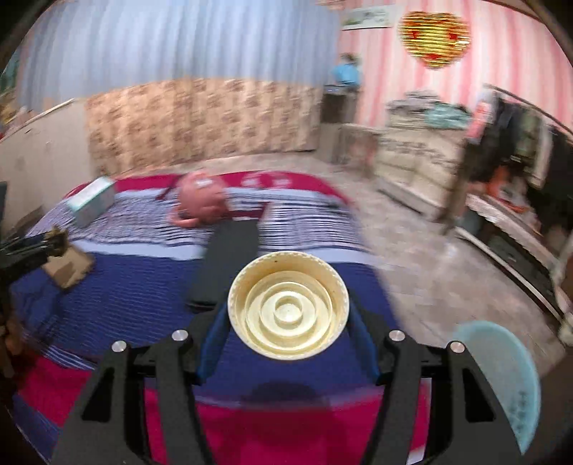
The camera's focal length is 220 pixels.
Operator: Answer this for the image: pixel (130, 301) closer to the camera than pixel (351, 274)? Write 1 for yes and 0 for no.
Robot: 1
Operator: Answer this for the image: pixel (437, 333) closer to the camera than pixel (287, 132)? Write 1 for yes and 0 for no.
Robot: 1
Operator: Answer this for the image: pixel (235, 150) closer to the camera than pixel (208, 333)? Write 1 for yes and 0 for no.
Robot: 0
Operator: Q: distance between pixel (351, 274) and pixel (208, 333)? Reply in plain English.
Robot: A string stretched from pixel (351, 274) to pixel (208, 333) would measure 23.1 cm.
